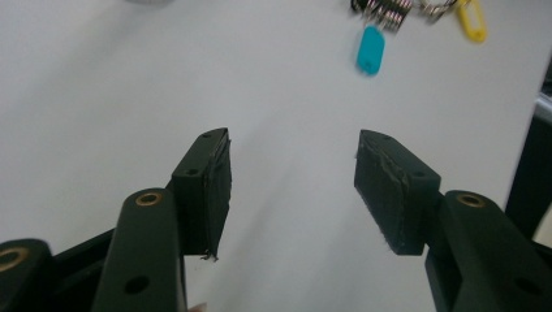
Q1. After a horizontal mirror of the image, is the blue tag @ <372, 43> found to the left or right of the yellow tag @ <478, 35>?
A1. right

Q2. Which direction, right or left, in the image should the blue tag @ <372, 43> be carried to place it onto the yellow tag @ <478, 35>?
A2. right

